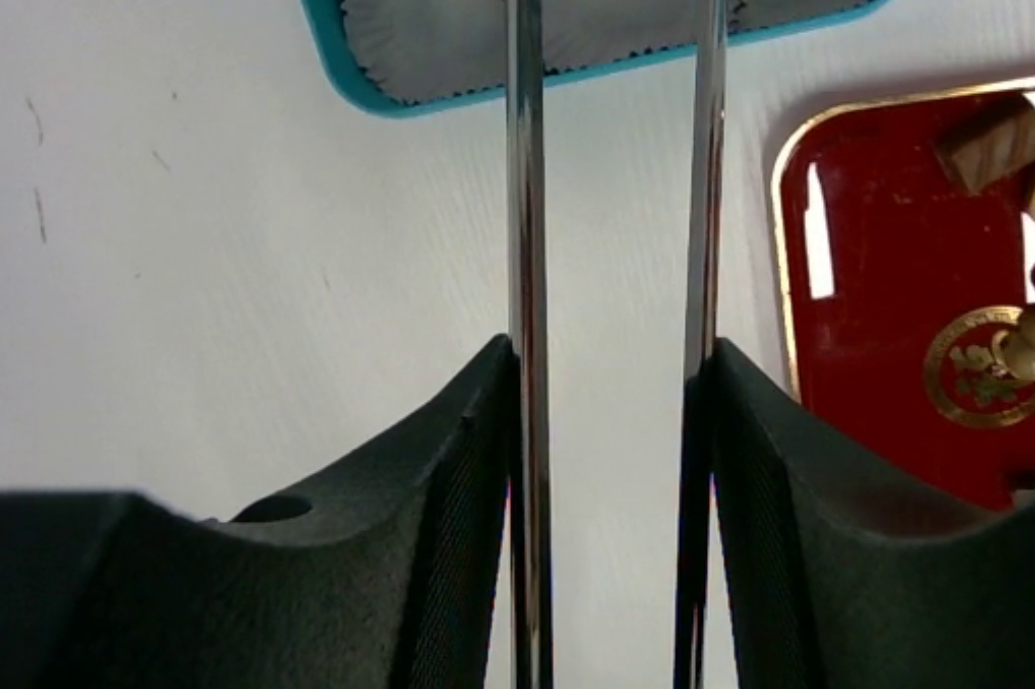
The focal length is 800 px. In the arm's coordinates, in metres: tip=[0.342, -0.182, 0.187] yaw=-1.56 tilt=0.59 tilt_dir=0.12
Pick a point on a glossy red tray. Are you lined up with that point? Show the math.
Glossy red tray: at (903, 269)
Going straight down, the gripper lands at: (647, 180)
Error right in the image ≈ 0.101 m
Error up in the image ≈ -0.033 m
Image right, in the arm's axes = (cos(yaw), sin(yaw)) = (cos(-1.56), sin(-1.56)) = (0.011, -1.000)
Image up, in the arm's axes = (-sin(yaw), cos(yaw)) = (1.000, 0.011)
Move = error right × image right + error up × image up = 0.101 × (0.011, -1.000) + (-0.033) × (1.000, 0.011) = (-0.032, -0.101) m
Target = tip + move = (0.342, -0.182) + (-0.032, -0.101) = (0.310, -0.283) m
Length of the move = √((-0.032)² + (-0.101)²) = 0.106 m
Lined up (within 0.02 m)? 0.106 ≥ 0.02, so no
